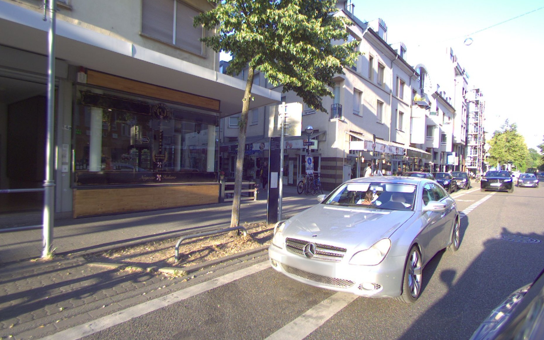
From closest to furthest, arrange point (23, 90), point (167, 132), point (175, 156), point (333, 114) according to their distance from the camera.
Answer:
1. point (23, 90)
2. point (167, 132)
3. point (175, 156)
4. point (333, 114)

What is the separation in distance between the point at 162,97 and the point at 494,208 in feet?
42.2

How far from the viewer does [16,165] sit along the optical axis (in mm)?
10437

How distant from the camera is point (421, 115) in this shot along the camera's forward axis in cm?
2867

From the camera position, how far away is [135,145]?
17.5 meters

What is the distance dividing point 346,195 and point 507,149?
64.4 m

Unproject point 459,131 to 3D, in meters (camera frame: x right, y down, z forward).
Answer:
(28.90, -5.76, 45.34)

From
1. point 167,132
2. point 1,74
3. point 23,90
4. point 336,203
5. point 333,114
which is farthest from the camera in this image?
point 333,114

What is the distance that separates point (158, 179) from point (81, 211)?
7.00 feet

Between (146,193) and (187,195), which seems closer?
(146,193)

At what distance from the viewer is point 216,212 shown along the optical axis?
8.86 m

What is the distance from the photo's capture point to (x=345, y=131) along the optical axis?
17922 mm

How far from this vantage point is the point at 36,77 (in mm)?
6515

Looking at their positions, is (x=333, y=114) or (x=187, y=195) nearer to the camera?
(x=187, y=195)

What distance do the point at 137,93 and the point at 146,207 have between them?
3.18 m

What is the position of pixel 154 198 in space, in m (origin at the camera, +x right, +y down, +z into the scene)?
(-3.52, 0.82, 8.64)

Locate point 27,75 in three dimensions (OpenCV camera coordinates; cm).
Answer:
(-543, -201, 636)

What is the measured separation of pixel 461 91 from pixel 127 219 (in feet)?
170

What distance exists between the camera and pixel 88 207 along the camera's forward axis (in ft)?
24.1

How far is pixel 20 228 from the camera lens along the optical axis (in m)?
5.93

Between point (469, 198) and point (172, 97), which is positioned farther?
point (469, 198)

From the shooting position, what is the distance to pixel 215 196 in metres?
10.4

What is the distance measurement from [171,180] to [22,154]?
668 centimetres
